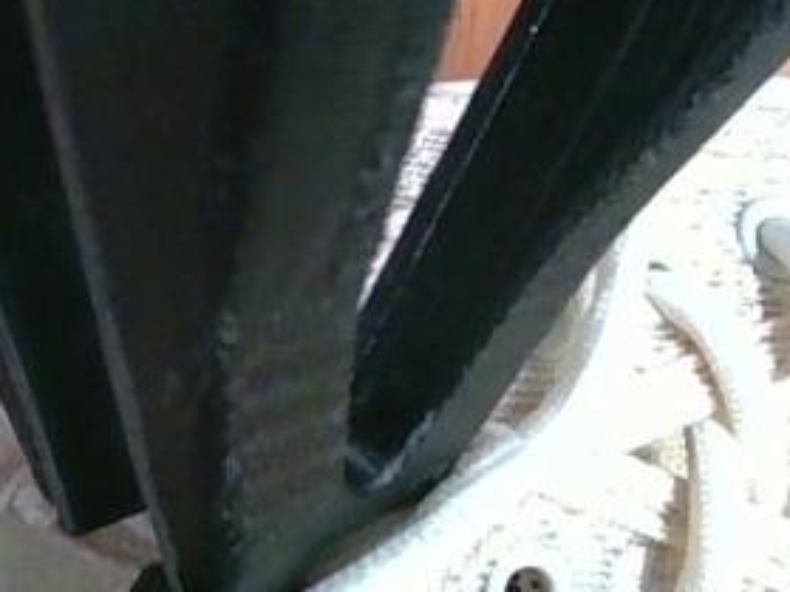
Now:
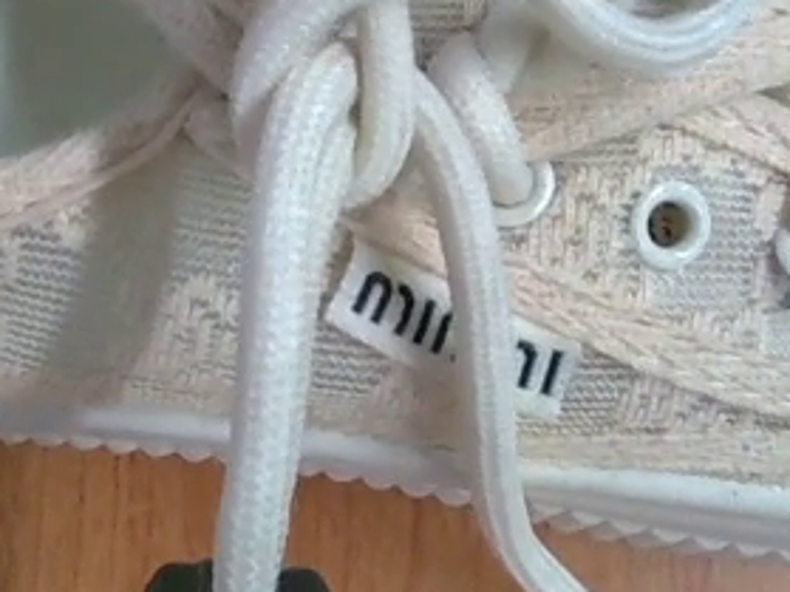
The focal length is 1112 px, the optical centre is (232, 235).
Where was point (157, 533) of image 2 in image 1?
out of view
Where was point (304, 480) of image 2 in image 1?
out of view
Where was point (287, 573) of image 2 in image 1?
on the gripper
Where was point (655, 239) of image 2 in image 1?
out of view
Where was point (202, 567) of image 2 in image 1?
on the gripper
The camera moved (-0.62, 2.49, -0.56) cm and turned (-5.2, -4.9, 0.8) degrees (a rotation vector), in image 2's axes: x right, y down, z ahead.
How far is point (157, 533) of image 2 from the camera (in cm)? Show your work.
In image 1: out of view, so can't triangulate
Depth ≈ 16.1 cm
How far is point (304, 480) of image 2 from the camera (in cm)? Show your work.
In image 1: out of view, so can't triangulate
Depth ≈ 16.0 cm
